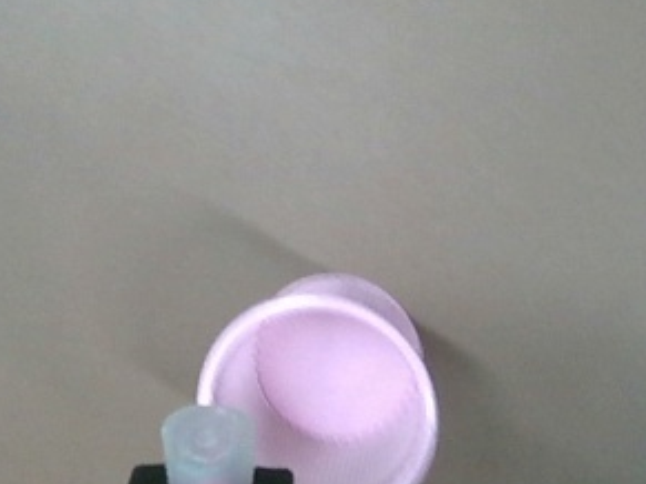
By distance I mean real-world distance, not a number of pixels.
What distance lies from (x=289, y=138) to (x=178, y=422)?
10.79 inches

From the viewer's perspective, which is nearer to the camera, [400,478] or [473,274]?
[400,478]

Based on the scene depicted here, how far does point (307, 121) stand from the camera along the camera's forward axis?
0.41 m

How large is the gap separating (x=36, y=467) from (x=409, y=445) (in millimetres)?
209

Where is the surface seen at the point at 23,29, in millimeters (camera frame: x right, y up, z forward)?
(-151, 106, 420)

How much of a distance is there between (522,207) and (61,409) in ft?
0.82

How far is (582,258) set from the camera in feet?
1.32

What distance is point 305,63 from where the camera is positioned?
408mm

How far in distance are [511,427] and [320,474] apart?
9.7cm

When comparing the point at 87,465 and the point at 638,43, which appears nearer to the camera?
the point at 638,43

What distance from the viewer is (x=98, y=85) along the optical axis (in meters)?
0.42

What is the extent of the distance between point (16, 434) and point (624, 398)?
0.988 feet

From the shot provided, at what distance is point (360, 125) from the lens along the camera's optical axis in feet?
1.34

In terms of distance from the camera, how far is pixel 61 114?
422 millimetres

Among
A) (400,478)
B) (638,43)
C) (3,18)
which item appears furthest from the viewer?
(3,18)

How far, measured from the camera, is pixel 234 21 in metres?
0.41

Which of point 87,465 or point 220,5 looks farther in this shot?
point 87,465

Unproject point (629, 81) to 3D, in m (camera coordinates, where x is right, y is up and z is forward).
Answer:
(0.136, 0.072, 0.393)

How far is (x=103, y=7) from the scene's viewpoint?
41.5 centimetres

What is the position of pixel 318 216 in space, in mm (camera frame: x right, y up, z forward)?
(-3, 12, 413)

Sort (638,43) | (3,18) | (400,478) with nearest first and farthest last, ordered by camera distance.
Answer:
(400,478)
(638,43)
(3,18)

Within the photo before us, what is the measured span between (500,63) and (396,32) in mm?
50

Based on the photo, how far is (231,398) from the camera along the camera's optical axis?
37.1 centimetres
